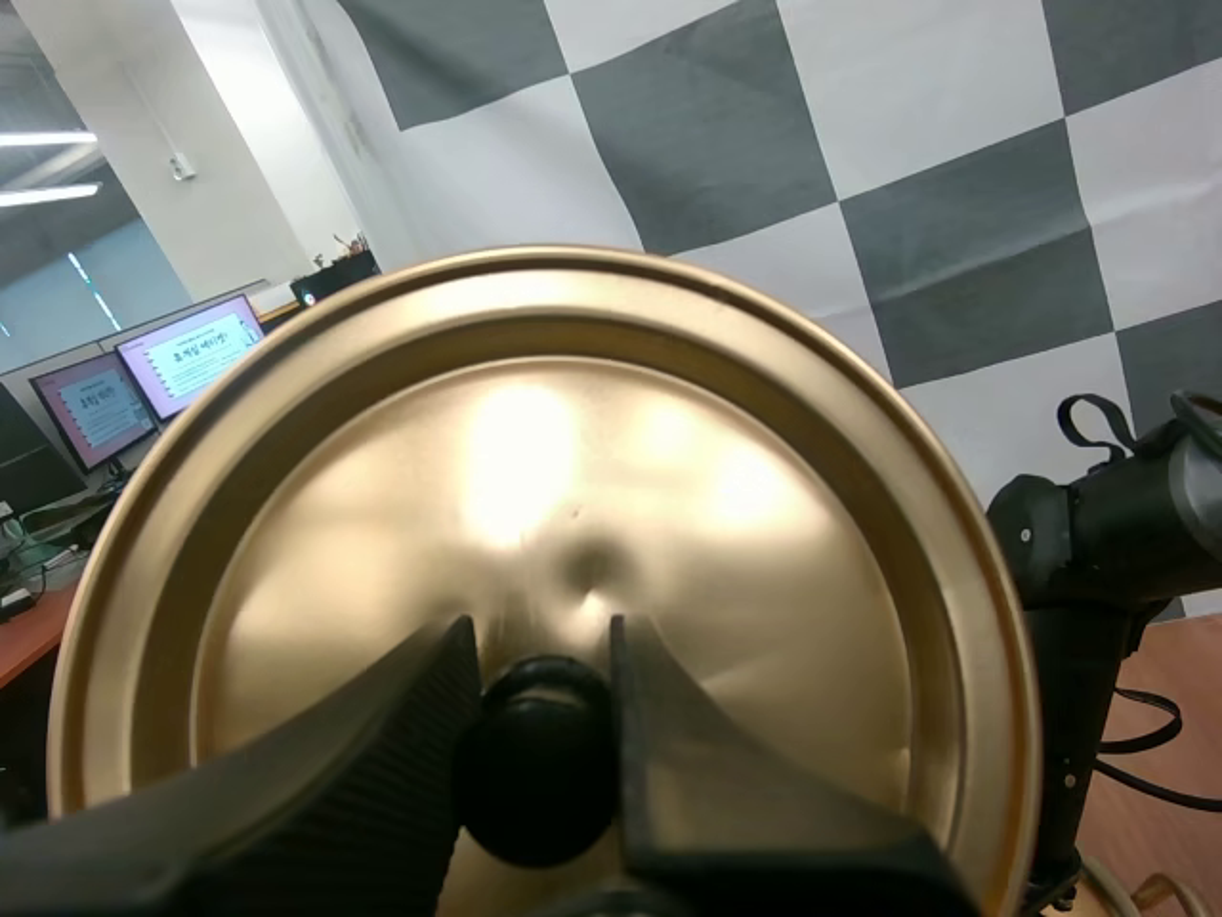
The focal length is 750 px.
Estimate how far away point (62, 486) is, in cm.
258.3
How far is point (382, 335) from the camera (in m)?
0.15
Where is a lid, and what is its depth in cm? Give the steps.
Pixel: (541, 440)
Edge pixels: (116, 508), (1014, 604)
Size in the image = sqrt((1014 - 116)**2 + (604 - 508)**2) = 903 px
Real size ~ 17.1 cm
Distance = focal length * real size / size in the image = 750 * 17.1 / 903 = 14.2 cm
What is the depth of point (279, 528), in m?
0.15
